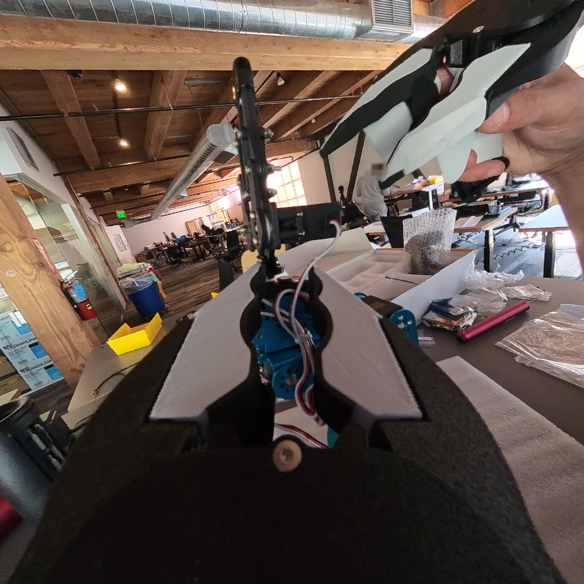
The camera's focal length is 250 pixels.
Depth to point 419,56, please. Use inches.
Approximately 7.2 in

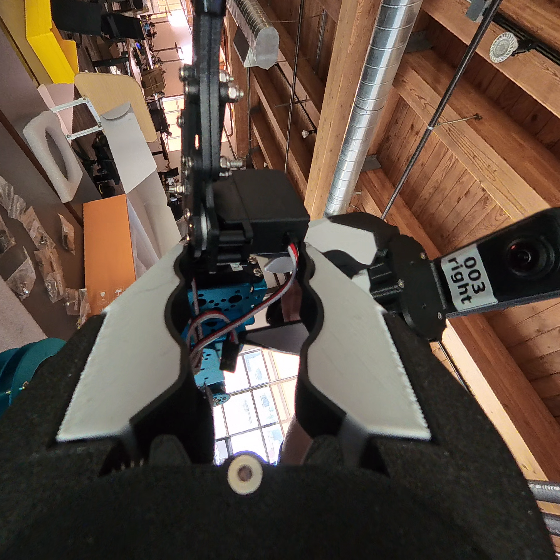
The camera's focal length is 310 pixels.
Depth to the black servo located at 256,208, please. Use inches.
Approximately 5.1 in

